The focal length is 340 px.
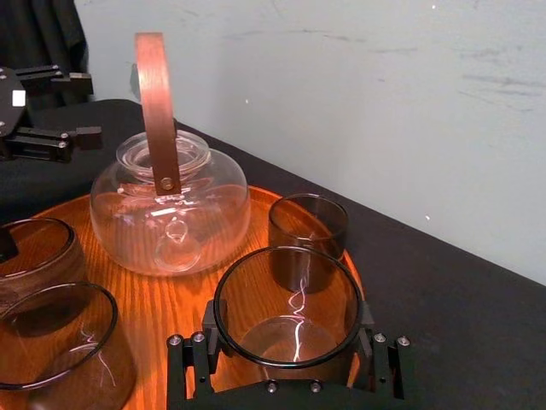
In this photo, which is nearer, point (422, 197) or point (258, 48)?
point (422, 197)

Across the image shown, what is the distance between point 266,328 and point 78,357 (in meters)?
0.134

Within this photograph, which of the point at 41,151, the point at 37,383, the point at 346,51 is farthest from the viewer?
the point at 346,51

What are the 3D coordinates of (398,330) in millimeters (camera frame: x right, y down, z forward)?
(95, 92, 255)

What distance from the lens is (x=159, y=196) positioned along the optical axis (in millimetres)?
255

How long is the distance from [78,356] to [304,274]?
0.165 m

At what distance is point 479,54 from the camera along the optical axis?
279 millimetres

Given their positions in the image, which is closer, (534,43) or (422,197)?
(534,43)

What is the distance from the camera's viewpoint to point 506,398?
214mm

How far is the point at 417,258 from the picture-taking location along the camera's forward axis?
326 mm

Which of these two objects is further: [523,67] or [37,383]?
[523,67]

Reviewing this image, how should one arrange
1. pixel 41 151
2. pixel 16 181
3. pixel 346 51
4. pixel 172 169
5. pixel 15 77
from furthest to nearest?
1. pixel 16 181
2. pixel 346 51
3. pixel 15 77
4. pixel 41 151
5. pixel 172 169

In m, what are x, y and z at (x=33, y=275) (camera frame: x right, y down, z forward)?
(-0.154, 0.042, 0.212)

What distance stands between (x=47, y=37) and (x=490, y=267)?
38.44 inches

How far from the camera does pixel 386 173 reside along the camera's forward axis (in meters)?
0.382

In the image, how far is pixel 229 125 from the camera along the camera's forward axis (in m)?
0.550

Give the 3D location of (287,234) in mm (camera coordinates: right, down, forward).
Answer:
(10, 18, 257)

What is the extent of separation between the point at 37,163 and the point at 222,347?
0.468 m

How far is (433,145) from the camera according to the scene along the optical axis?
0.333 metres

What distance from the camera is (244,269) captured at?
7.20 inches

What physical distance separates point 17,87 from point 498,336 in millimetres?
433

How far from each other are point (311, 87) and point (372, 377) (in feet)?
1.137

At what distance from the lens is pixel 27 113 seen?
0.268 meters
